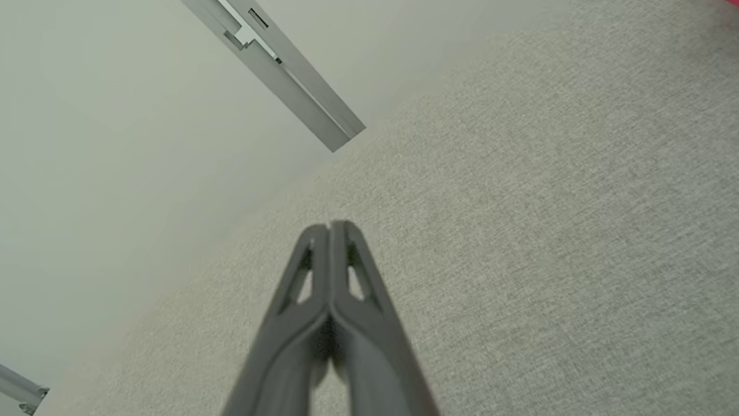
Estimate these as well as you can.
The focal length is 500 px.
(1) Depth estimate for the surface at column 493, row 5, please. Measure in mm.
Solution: 731
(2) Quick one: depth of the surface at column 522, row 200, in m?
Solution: 0.278
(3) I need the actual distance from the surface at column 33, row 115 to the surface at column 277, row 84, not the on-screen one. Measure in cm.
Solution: 42.2
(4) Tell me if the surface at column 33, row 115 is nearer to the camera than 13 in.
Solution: nope
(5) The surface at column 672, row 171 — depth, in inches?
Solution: 9.2
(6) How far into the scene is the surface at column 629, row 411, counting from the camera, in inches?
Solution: 7.3
